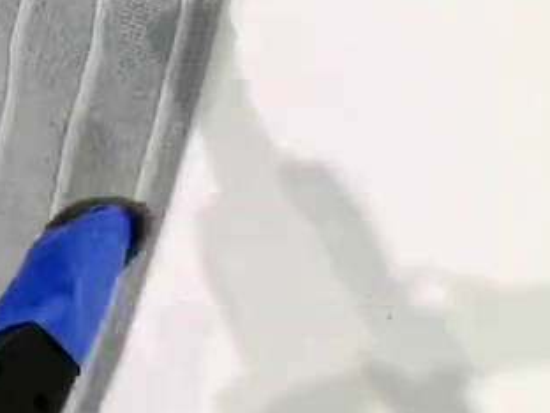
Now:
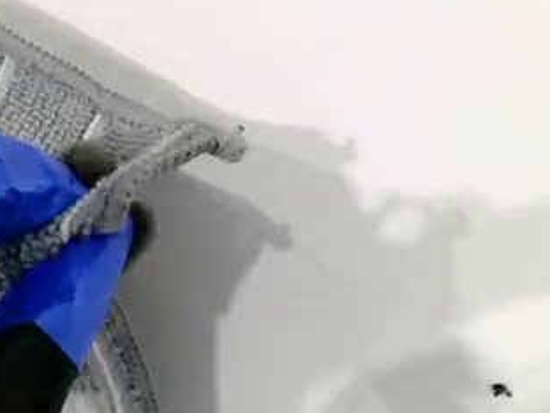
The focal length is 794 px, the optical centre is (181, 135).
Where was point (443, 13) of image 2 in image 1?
out of view
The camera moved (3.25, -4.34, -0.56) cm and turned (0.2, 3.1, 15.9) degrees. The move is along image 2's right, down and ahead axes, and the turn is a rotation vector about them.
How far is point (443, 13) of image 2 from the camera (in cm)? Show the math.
Match in image 1: out of view, so can't triangulate
Depth by eye ≈ 14.8 cm
